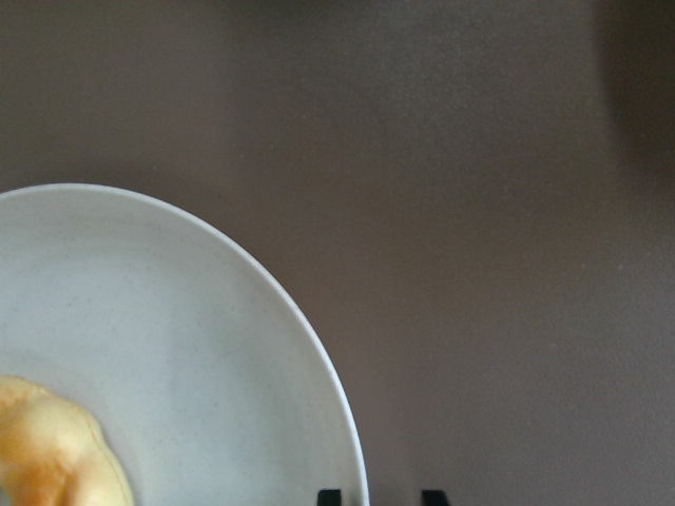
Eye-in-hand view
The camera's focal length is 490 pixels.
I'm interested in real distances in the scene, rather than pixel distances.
Work out how far point <95, 117> is from point <443, 220>.
~5.5 inches
the depth at point <503, 88>?
~6.5 inches
Estimate the real-world distance between point <479, 399> and point <349, 203>.
~3.1 inches
